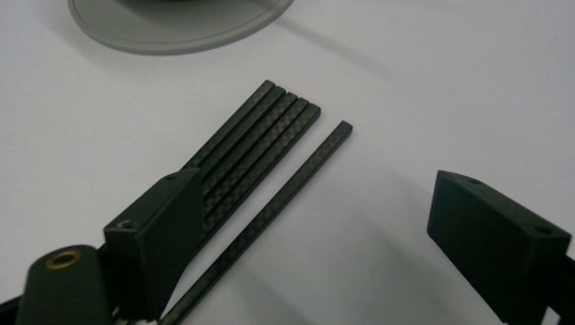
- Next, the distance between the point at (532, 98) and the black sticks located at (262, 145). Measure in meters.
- The black sticks located at (262, 145) lies at a distance from the point at (532, 98) of about 0.140 m.
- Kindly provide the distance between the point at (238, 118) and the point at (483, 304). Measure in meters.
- Taking depth into account, the point at (238, 118) and the point at (483, 304) are 0.124 m apart.
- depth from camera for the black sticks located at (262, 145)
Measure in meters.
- The camera is separated from the black sticks located at (262, 145) by 0.135 m.
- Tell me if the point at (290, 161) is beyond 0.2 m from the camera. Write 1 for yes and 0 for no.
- 0
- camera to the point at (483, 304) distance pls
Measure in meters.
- The point at (483, 304) lies at roughly 0.105 m from the camera.
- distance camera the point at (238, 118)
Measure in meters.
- In camera coordinates, the point at (238, 118) has a depth of 0.141 m.
